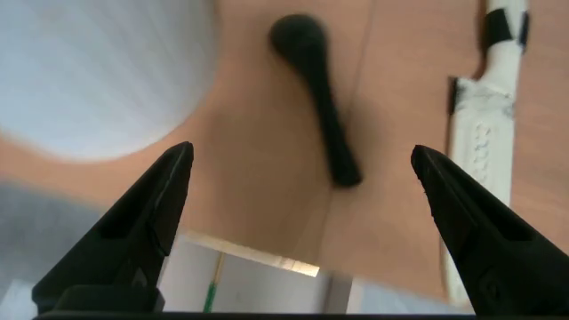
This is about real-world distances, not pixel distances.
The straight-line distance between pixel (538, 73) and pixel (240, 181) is 11.9 inches.
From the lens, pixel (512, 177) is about 9.5 inches away.
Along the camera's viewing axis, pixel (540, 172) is 9.7 inches out.
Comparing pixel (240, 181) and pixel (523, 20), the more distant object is pixel (523, 20).
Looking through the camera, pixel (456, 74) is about 10.6 inches away.
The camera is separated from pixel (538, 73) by 11.0 inches.
